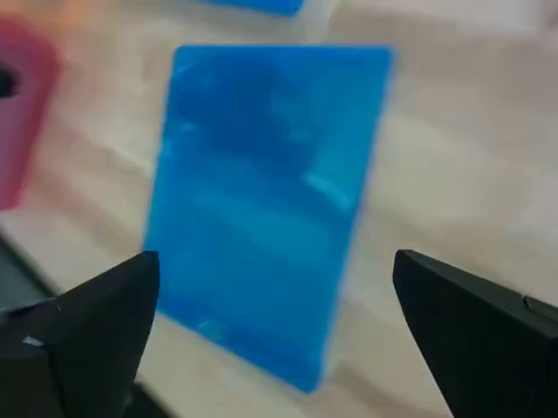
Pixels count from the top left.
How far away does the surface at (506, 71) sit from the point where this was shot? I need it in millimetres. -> approximately 161 millimeters
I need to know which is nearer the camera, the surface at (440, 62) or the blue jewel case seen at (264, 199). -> the surface at (440, 62)
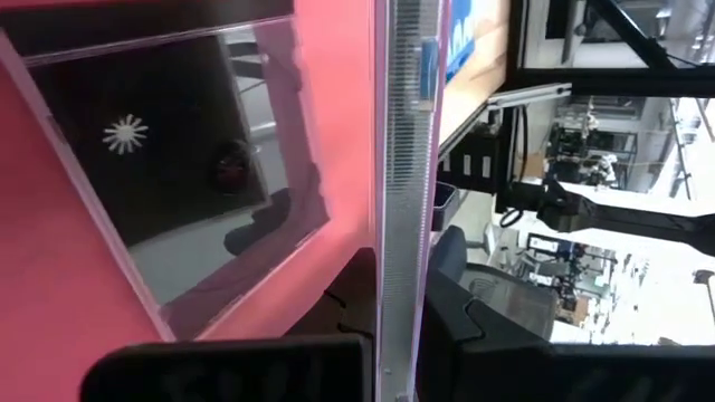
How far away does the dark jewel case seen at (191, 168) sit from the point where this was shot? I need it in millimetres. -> approximately 163 millimeters
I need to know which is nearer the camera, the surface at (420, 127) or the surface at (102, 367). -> the surface at (102, 367)
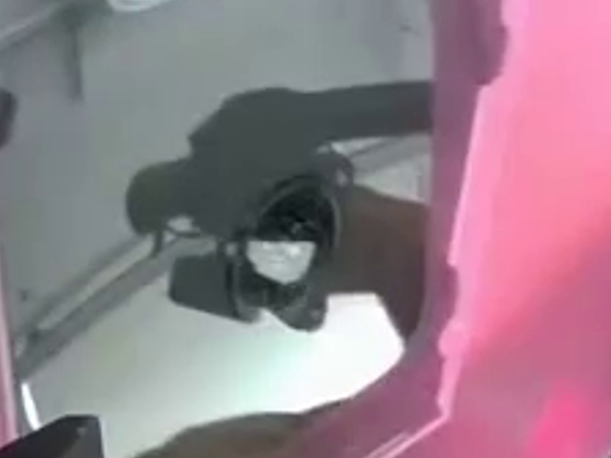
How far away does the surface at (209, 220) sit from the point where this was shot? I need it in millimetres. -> approximately 163 millimeters
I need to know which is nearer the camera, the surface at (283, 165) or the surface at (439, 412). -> the surface at (283, 165)
